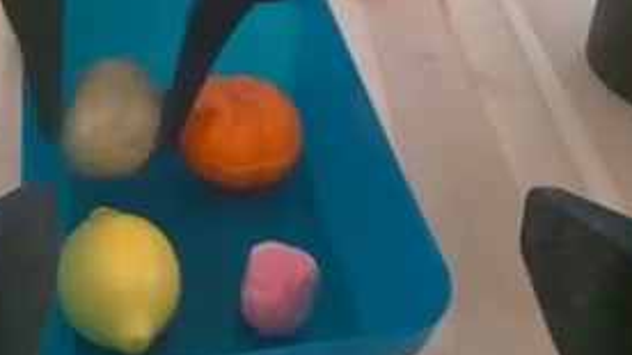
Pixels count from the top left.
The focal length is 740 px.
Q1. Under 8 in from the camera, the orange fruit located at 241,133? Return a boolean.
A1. False

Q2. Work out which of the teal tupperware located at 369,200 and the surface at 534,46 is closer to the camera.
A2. The teal tupperware located at 369,200

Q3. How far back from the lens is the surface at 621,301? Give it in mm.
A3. Roughly 93 mm

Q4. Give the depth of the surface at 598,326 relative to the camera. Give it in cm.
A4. Roughly 9.7 cm

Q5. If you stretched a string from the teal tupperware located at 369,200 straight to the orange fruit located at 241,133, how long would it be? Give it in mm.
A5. Roughly 58 mm

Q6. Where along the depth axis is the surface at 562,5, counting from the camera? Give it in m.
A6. Roughly 0.454 m

